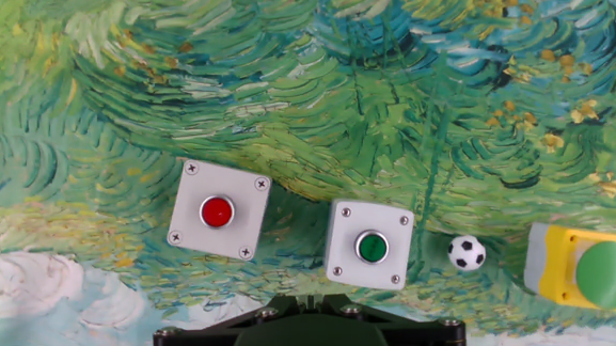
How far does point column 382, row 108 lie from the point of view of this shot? 49.3cm
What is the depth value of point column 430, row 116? 49.5cm
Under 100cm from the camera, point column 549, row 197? Yes
